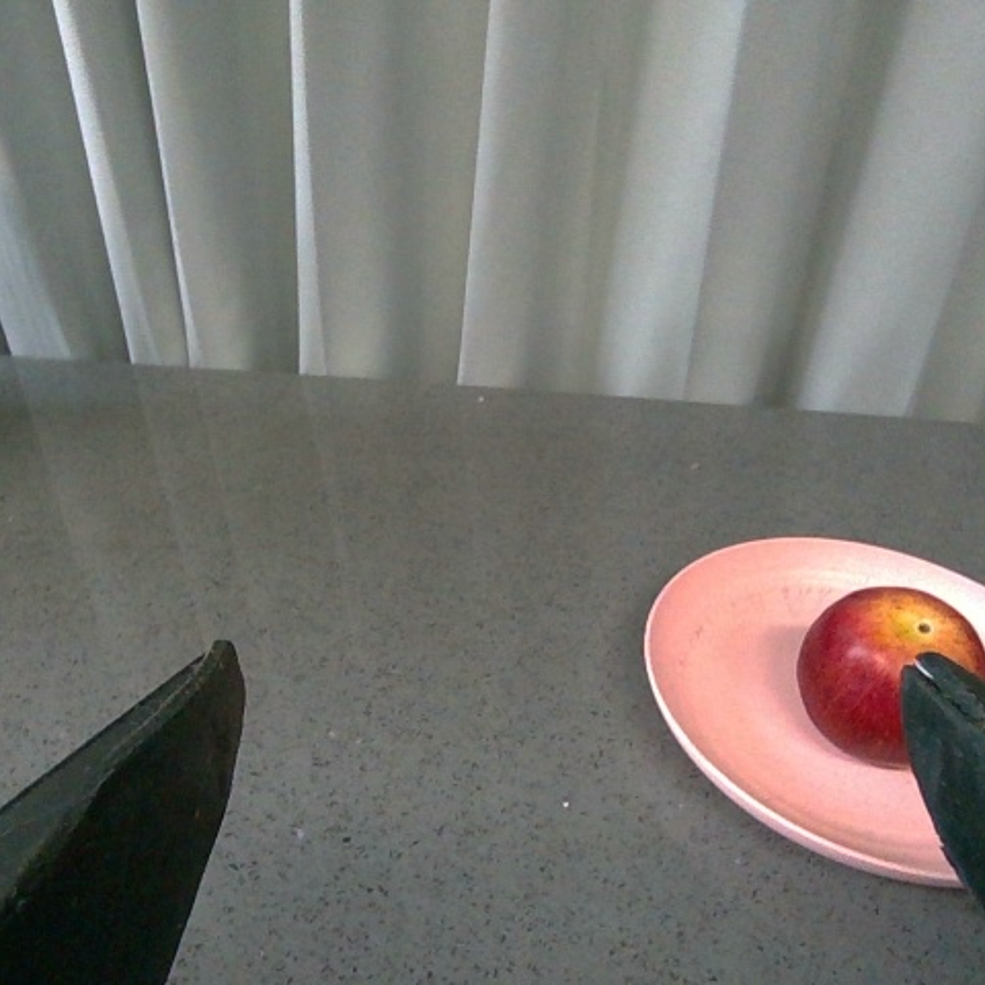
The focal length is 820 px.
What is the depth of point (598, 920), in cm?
32.1
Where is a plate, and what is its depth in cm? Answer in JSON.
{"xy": [729, 620], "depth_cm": 46.9}
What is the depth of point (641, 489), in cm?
60.4
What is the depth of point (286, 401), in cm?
74.2
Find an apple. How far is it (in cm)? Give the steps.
Position in the image: (856, 647)
Edges: (821, 733), (947, 604)
Span in the image = √((947 − 821)² + (733 − 604)²) = 180 px
Physical span ≈ 8.2 cm
Distance = focal length × physical span / span in the image = 820 × 8.2 / 180 = 37.4 cm
